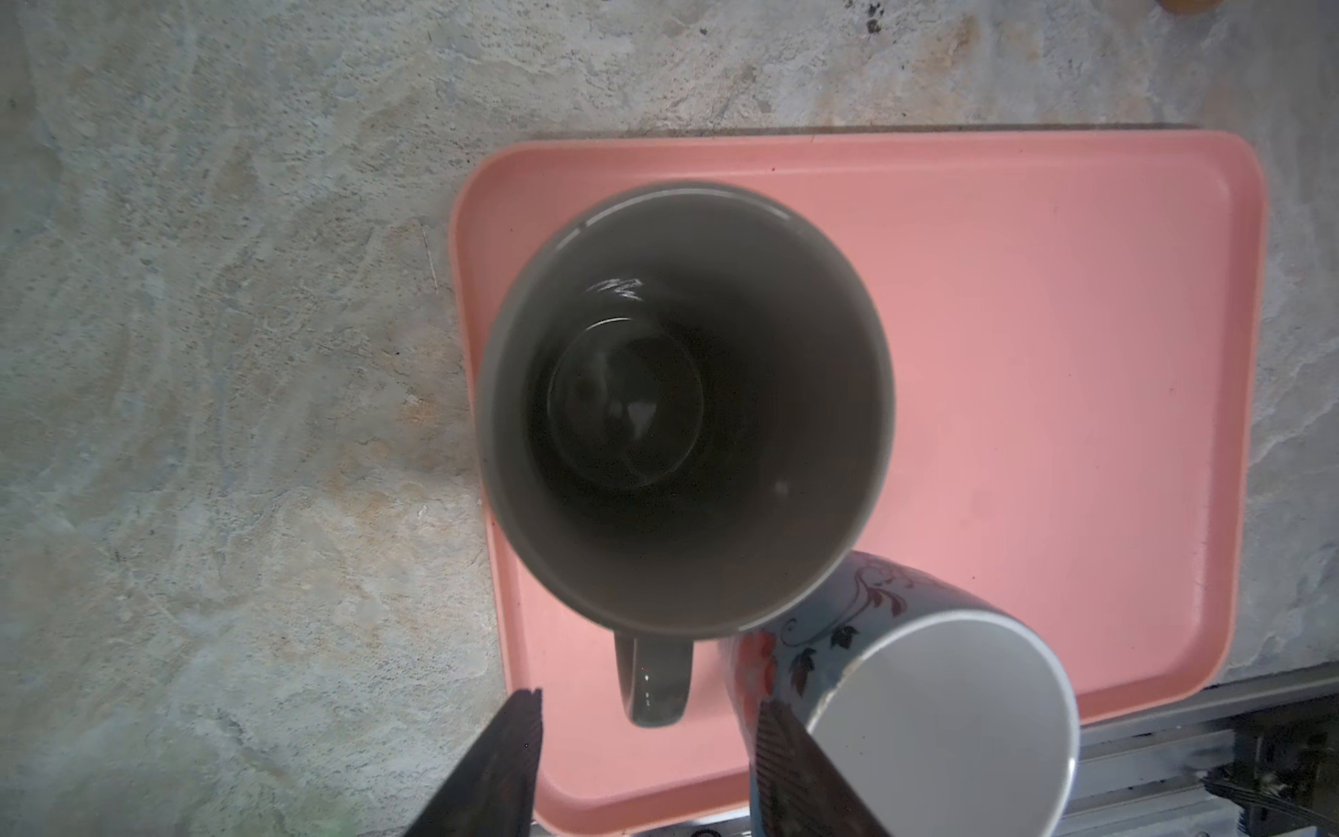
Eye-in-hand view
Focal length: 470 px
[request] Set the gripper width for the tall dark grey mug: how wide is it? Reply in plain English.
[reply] Something like 8.1cm.
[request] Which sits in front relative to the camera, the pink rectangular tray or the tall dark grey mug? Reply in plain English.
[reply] It's the tall dark grey mug.
